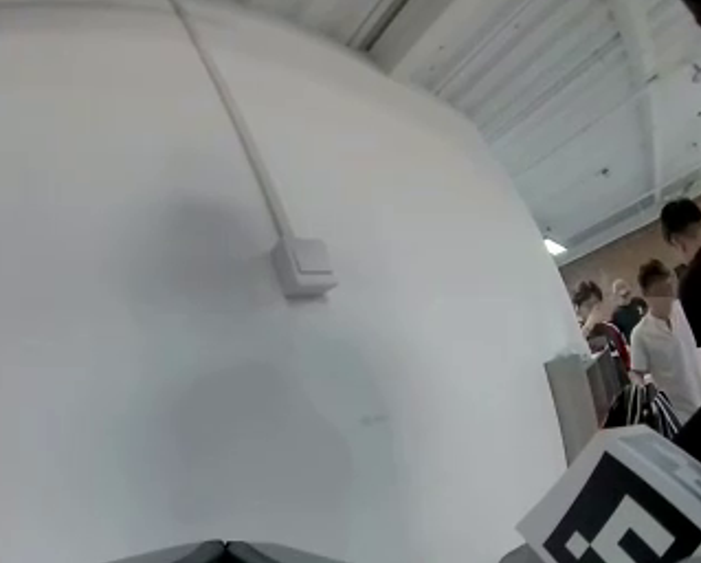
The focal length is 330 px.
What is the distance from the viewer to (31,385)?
0.23 meters

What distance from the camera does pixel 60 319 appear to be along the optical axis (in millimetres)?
284

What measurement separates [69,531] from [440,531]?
2.010 feet

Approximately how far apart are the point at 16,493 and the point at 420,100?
2.02 m

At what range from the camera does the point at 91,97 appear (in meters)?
0.48

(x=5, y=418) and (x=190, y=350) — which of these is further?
(x=190, y=350)

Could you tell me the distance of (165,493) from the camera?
271 millimetres

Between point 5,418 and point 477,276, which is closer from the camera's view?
point 5,418

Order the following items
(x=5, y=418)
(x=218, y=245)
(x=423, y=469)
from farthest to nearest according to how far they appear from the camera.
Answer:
(x=423, y=469) → (x=218, y=245) → (x=5, y=418)

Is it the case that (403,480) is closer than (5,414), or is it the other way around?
(5,414)

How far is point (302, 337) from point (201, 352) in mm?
165

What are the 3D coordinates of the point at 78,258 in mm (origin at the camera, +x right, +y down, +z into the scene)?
(-329, -50, 332)

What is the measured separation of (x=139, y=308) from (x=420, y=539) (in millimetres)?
591

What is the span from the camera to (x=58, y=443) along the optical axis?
0.22 m

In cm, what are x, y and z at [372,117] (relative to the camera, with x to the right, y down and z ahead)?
(9.1, -53.2, 113.5)

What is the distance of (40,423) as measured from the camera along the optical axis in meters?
0.22

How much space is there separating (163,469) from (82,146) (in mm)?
504

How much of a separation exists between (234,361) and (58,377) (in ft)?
0.73

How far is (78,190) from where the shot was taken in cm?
37.6

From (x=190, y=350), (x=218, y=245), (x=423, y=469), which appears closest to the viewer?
(x=190, y=350)

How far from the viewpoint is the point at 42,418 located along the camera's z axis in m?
0.22

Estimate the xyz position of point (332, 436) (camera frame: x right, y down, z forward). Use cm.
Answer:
(-1.6, 22.2, 45.7)

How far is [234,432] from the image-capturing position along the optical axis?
0.36 metres
